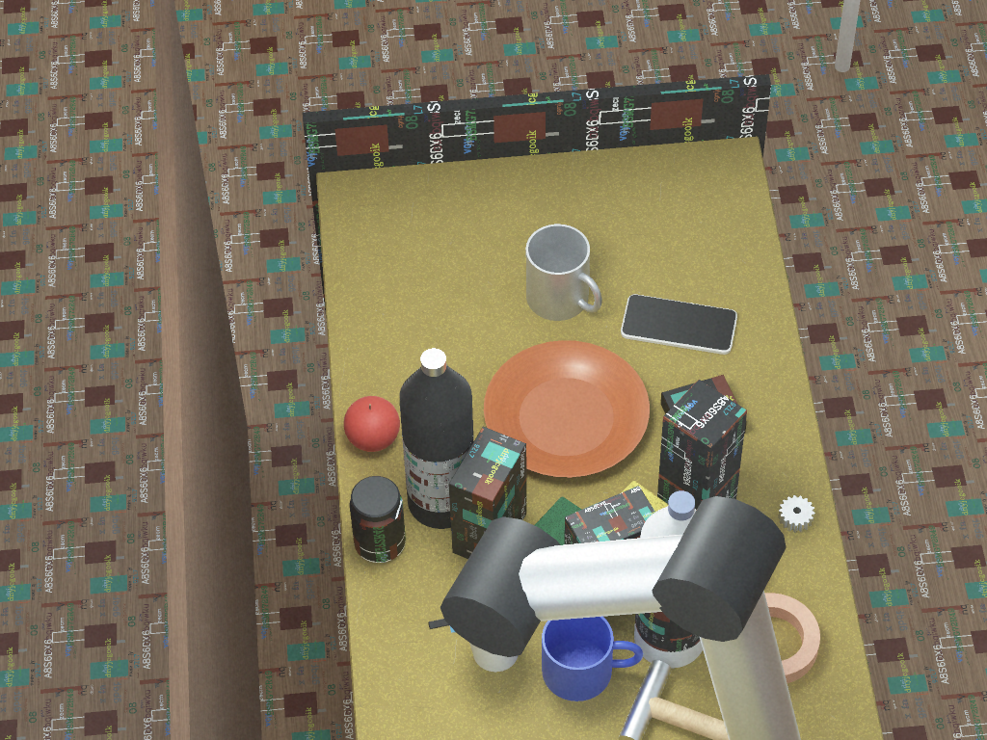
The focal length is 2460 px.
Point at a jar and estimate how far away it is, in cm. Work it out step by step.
Pixel: (377, 519)
Edges: (351, 521), (402, 517)
Size in pixels = √((402 - 351)² + (521 - 517)²) = 51 px
True size ≈ 6.4 cm
Distance = focal length × true size / size in pixels = 2460 × 6.4 / 51 = 308.7 cm
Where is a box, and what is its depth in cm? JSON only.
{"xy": [487, 488], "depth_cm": 297.5}
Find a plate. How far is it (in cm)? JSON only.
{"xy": [569, 407], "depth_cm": 323.4}
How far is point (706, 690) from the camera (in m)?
2.994
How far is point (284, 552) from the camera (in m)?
3.869
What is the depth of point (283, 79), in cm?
444.6
